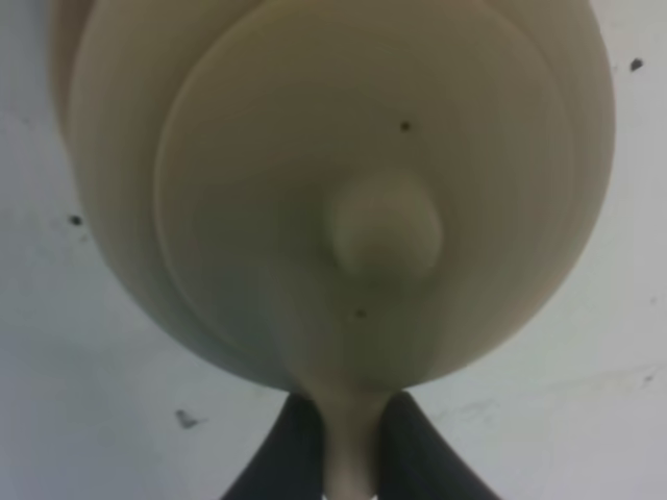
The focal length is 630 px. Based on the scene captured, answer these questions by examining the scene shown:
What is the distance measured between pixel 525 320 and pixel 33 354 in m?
0.126

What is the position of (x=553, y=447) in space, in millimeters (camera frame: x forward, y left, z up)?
(206, -69, -62)

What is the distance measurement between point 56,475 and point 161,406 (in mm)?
39

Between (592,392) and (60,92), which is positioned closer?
(60,92)

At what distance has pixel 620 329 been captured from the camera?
18.5 cm

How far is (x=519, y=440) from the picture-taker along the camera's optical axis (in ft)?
0.664

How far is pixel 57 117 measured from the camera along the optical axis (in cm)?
13.2

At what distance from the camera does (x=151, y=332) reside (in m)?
0.163

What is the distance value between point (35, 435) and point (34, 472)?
0.014m

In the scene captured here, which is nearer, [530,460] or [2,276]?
[2,276]

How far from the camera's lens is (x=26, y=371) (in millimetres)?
164

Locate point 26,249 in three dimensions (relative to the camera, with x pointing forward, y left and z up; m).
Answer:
(0.147, 0.072, 0.001)

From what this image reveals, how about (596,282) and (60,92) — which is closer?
(60,92)

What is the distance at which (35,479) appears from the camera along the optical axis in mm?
182

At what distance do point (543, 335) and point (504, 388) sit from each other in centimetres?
2.1

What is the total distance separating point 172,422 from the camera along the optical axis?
17.9 cm

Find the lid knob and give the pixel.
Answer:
(386, 223)

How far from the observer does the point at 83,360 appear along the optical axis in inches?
6.49
